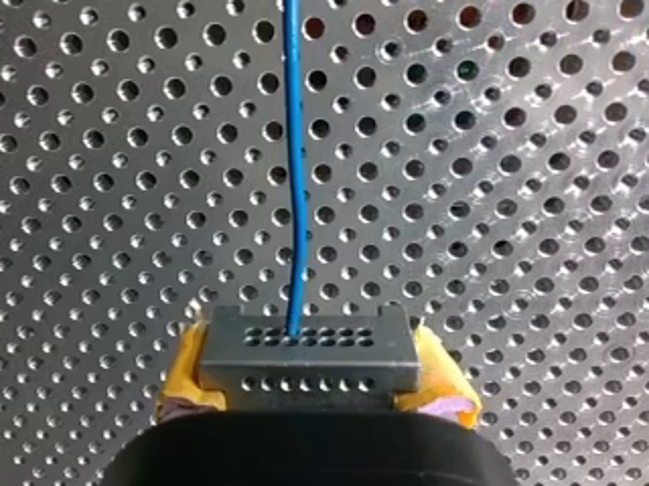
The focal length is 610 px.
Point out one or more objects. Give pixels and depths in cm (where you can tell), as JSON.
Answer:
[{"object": "grey connector", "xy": [309, 353]}, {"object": "blue cable", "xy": [295, 173]}, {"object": "perforated table", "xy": [528, 152], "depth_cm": 26.5}]

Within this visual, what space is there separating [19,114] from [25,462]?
0.703ft

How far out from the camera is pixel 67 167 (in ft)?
0.900

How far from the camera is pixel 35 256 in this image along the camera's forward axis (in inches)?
11.62

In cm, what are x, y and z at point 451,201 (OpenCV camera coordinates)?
(5.6, -1.8, 27.5)

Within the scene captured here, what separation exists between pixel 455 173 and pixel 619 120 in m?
0.068

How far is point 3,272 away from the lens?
300 mm

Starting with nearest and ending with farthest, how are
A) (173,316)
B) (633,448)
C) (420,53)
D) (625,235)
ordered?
1. (420,53)
2. (625,235)
3. (173,316)
4. (633,448)

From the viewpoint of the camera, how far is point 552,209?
278 mm

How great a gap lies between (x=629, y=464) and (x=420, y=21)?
261mm

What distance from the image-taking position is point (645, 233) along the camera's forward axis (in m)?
0.280

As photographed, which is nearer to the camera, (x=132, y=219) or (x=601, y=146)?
(x=601, y=146)

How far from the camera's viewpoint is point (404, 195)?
275 millimetres

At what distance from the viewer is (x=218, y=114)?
262 mm

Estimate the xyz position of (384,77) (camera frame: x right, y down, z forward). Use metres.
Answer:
(0.024, -0.068, 0.253)

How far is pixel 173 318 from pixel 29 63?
0.440 feet

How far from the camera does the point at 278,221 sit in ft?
0.935

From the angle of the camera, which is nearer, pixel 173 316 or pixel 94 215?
pixel 94 215
